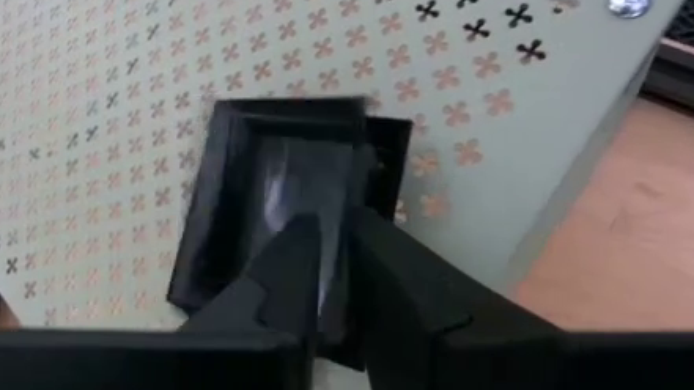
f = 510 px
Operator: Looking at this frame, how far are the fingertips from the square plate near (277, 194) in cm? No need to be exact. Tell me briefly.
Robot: The gap from the gripper tips to the square plate near (277, 194) is around 2cm.
